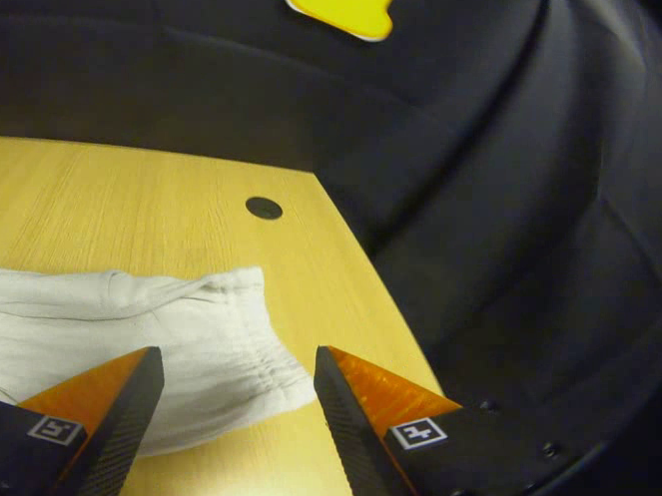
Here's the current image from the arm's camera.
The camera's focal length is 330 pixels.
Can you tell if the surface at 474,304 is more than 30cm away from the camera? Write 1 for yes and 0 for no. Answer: 1
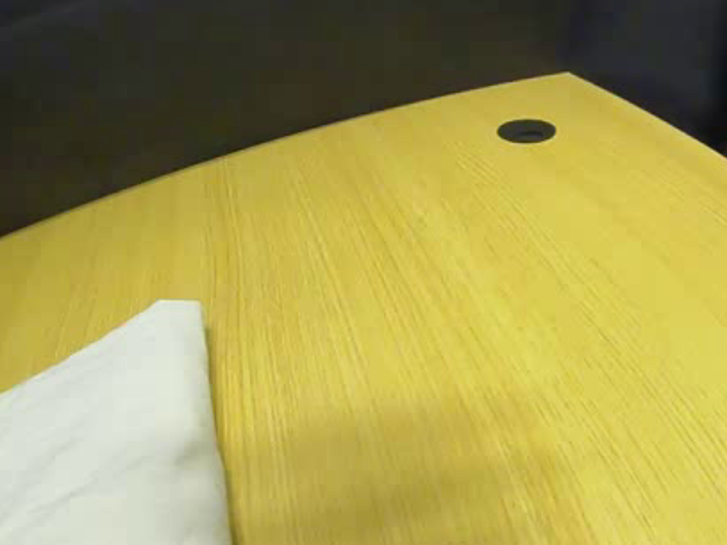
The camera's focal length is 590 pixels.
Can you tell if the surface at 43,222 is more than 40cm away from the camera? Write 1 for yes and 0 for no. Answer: 1
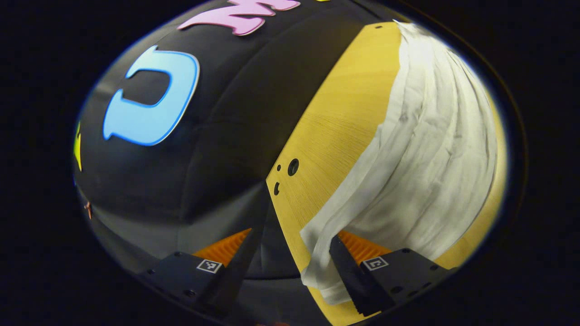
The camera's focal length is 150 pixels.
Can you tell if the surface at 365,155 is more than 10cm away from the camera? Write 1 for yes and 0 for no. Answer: 1
